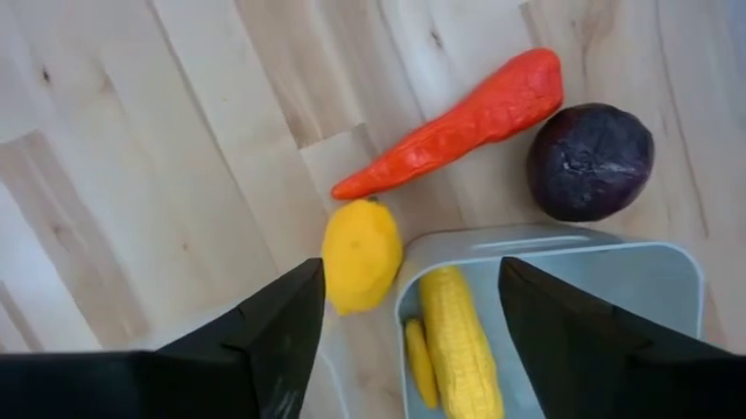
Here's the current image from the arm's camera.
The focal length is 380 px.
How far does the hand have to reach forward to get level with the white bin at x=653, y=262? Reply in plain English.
The approach depth from the fingertips to the white bin is about 6.2 cm.

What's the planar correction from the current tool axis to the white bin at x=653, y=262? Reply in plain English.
In the gripper's own frame, pointing the fingers straight at the white bin at x=653, y=262 calls for a shift of 12.0 cm to the right and 2.9 cm down.

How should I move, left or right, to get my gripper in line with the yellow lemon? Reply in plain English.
Compared with the jaws, the yellow lemon is off to the left.

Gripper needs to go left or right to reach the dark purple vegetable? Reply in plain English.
The dark purple vegetable lies to the gripper's right.

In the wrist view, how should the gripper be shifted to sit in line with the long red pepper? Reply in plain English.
To center the long red pepper on the tool axis, the gripper moves 3.1 cm to the right and 2.9 cm up.

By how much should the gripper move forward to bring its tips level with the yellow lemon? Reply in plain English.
The approach depth from the fingertips to the yellow lemon is about 8.4 cm.

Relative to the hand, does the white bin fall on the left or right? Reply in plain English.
To line up with the white bin, the gripper must shift right.

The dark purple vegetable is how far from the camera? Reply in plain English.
Judging by eye, the dark purple vegetable is 18.5 cm from the camera.

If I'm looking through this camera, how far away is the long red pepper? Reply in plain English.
The estimated depth of the long red pepper from the camera is 20.4 cm.

